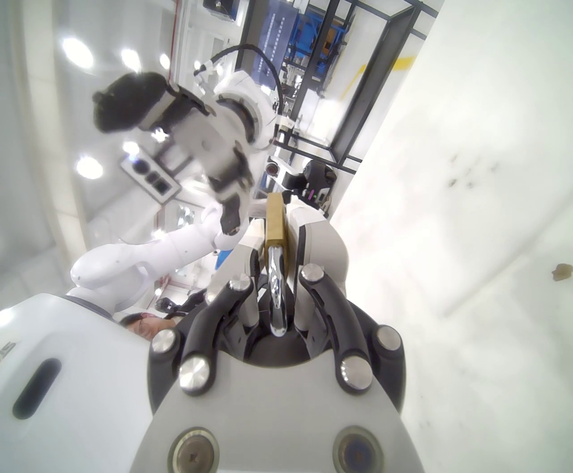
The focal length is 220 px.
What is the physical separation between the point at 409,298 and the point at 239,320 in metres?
0.259

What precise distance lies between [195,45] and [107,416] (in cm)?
557.1

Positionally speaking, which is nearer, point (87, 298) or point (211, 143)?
point (211, 143)

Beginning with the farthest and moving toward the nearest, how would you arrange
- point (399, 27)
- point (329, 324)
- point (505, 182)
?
point (399, 27), point (505, 182), point (329, 324)

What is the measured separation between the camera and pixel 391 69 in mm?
982

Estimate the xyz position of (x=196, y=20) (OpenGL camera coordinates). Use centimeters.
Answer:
(-159.6, 389.6, -382.8)

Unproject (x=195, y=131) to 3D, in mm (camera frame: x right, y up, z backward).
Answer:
(-74, 82, -182)

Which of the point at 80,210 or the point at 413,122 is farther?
the point at 80,210

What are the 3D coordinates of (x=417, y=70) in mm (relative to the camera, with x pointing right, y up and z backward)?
(255, 293, -381)

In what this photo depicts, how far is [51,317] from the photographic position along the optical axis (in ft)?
0.943

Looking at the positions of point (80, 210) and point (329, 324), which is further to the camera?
point (80, 210)

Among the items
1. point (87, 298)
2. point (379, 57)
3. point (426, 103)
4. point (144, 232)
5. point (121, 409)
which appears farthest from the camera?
point (144, 232)

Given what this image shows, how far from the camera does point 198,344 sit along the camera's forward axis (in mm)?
65

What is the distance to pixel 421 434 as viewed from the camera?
0.633 ft

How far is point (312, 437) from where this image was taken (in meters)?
0.046

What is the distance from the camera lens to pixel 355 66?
10.064 ft

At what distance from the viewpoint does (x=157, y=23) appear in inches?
128.72

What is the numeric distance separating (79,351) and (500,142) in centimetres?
55.5

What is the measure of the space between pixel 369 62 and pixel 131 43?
12.175ft

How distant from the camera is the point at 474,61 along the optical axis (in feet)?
0.826

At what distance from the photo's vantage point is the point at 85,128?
107.86 inches

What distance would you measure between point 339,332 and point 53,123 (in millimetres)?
3602

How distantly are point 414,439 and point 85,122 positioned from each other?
404.5 centimetres
